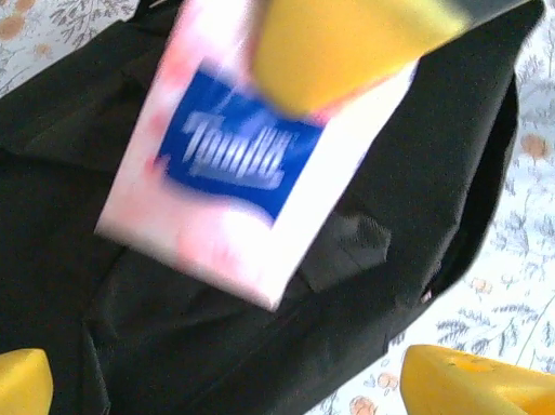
right of the claw: the black backpack at column 177, row 374? Answer: nope
Operator question: how far should I jog the arm left/right and up/down to center on the small pink-white packet at column 228, row 185 in centimetres? A rough figure will do. Answer: 0 cm to the right and 4 cm up in the end effector's frame.
how much further does the gripper need to advance to be level with the black backpack at column 177, row 374
[centimetres] A rough figure will do. Answer: The black backpack at column 177, row 374 is 8 cm ahead.
What advance is still needed to bring the fingertips level with the small pink-white packet at column 228, row 185 in centimetres? A rough figure will do. Answer: Approximately 2 cm.
Using the camera on my hand, how far up or down is the black backpack at column 177, row 374 from where I point in centimetres? A rough figure will do. Answer: You need 8 cm down.
